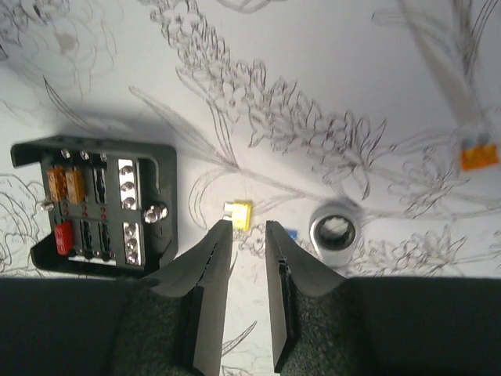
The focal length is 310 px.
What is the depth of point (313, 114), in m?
0.18
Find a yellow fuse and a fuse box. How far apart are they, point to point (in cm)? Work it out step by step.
Yellow fuse: at (239, 209), depth ~ 20.8 cm
Fuse box: at (110, 203), depth ~ 18.7 cm
Offset in the image plane ~ 7.8 cm
Depth offset = 20.8 - 18.7 = 2.1 cm
Distance = sqrt(offset in the image plane**2 + depth offset**2) = sqrt(7.8**2 + 2.1**2) = 8.1 cm
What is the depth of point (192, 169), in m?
0.20
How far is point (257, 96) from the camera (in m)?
0.18
